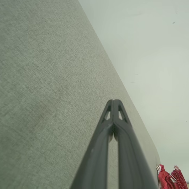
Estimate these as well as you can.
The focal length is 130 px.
camera to the spot at pixel (102,20) distance pls
Reply in plain English. Roughly 46.2 centimetres from the viewpoint.
distance camera the spot at pixel (143,48)
Reply in plain English. The depth is 47.5 centimetres.
The spot at pixel (168,14) — depth? Reply in plain English. 40.0 centimetres, roughly.
how far away is the spot at pixel (108,17) from the camera in this shot
Reply in plain English. The depth is 45.2 centimetres.
Compute the depth of the spot at pixel (120,6) in camera coordinates. Reply in plain English. Roughly 42.2 centimetres from the viewpoint.
What's the z-distance of the spot at pixel (131,19) from the camera? Reply in plain English. Approximately 43.9 centimetres.
For this image, determine the depth of the spot at pixel (181,19). Reply in plain English. 39.5 centimetres, roughly.
